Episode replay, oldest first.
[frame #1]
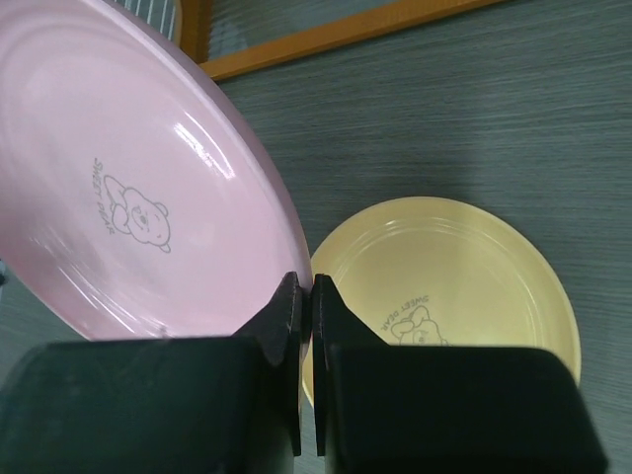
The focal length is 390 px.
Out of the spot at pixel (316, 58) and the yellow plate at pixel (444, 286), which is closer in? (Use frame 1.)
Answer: yellow plate at pixel (444, 286)
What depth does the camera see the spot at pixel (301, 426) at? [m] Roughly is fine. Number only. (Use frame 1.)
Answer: 0.33
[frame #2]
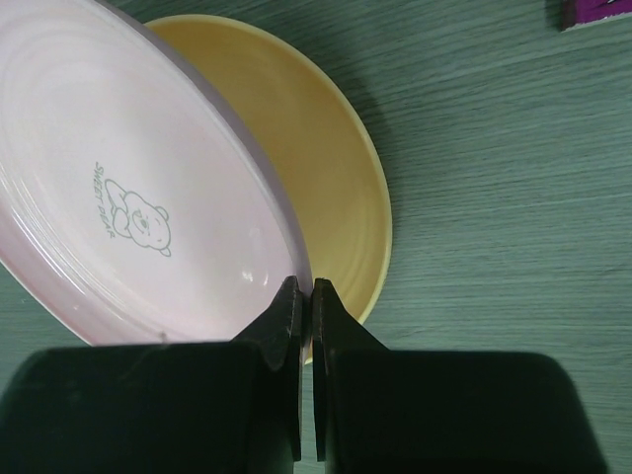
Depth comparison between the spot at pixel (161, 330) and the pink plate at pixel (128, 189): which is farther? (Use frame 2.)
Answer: spot at pixel (161, 330)
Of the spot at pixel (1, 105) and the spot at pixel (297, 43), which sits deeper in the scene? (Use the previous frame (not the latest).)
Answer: spot at pixel (297, 43)
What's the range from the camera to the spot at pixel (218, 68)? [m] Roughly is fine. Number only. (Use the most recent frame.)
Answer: 0.19
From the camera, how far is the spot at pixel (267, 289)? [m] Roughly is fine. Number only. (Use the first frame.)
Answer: 0.16
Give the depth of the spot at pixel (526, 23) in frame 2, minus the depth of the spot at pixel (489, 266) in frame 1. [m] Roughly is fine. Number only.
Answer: -0.10
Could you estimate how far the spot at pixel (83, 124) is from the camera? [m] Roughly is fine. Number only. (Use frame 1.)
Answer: 0.16
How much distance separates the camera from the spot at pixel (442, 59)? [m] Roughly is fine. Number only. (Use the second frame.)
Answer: 0.17
